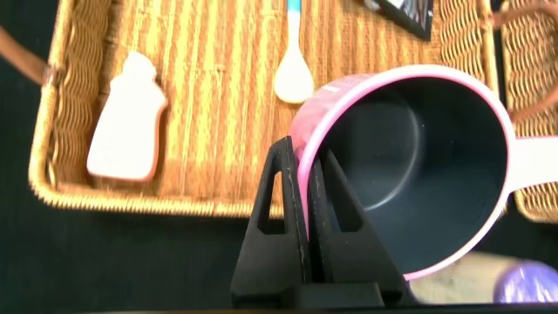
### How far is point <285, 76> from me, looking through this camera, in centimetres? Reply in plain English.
Point <285, 76> has a depth from the camera of 30.3 centimeters.

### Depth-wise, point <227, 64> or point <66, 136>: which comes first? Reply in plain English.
Comparing point <227, 64> and point <66, 136>, the smaller distance from the camera belongs to point <66, 136>.

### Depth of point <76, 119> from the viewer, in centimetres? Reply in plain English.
The range from the camera to point <76, 119> is 23.8 centimeters.

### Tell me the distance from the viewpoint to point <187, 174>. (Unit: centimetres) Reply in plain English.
From the lens, point <187, 174> is about 27.6 centimeters away.

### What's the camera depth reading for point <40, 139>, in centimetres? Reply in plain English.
Seen from the camera, point <40, 139> lies at a depth of 20.2 centimeters.

